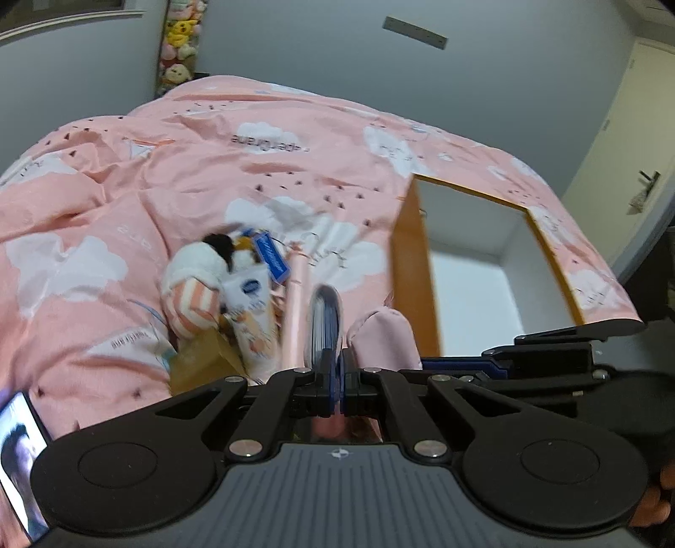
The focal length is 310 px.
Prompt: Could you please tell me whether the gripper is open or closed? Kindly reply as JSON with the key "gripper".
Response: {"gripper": "closed"}

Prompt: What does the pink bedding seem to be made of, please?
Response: Soft woven fabric

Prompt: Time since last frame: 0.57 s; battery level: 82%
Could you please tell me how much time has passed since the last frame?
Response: It has been 0.57 s since the last frame.

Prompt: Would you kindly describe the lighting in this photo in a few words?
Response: Fairly even indoor lighting

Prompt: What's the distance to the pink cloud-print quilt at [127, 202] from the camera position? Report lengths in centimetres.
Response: approximately 34.4 centimetres

